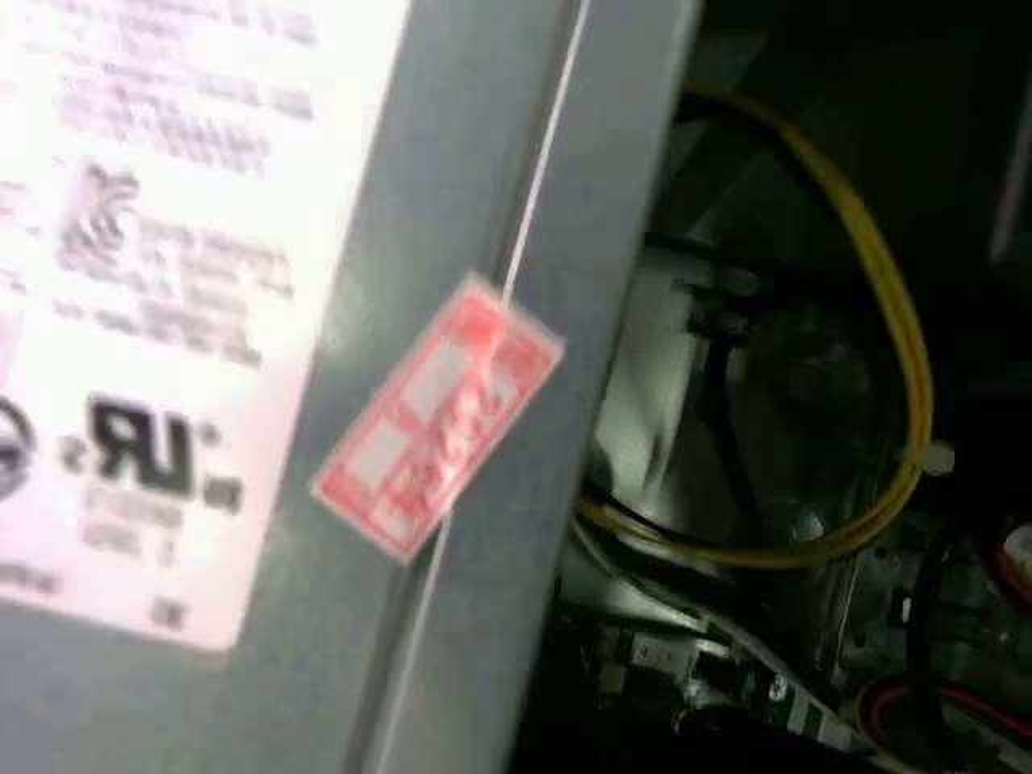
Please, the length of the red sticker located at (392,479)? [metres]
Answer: 0.015 m
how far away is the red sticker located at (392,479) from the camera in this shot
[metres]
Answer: 0.036 m
